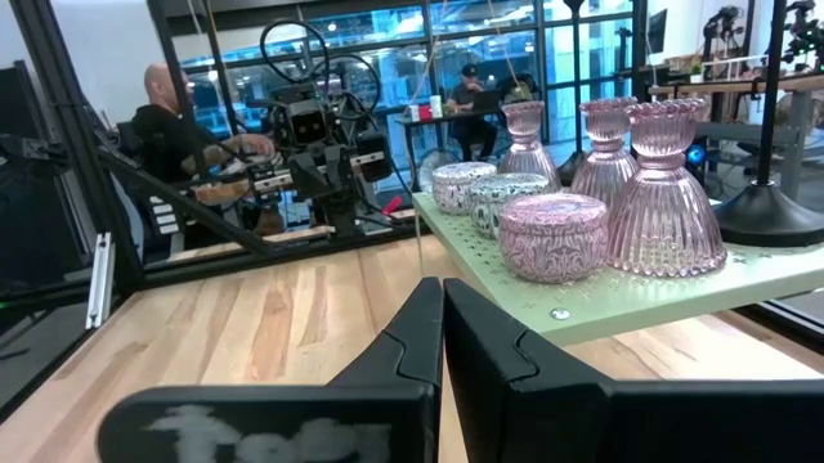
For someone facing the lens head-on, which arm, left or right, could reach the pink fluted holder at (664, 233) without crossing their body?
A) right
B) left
B
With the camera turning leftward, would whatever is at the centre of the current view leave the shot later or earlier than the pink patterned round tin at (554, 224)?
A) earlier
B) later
B
